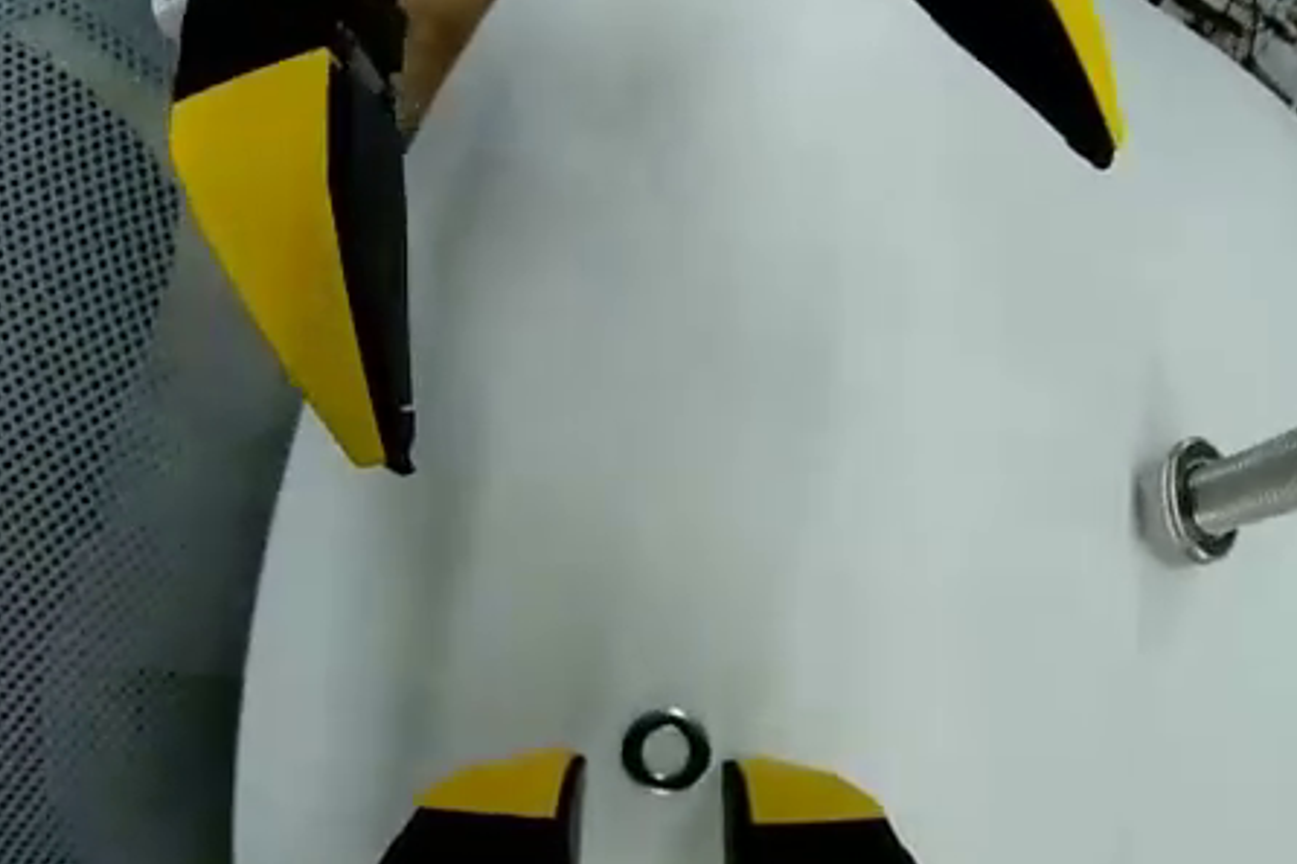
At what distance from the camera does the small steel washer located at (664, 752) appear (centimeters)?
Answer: approx. 12.6 centimeters
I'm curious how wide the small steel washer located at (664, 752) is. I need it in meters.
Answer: approx. 0.020 meters
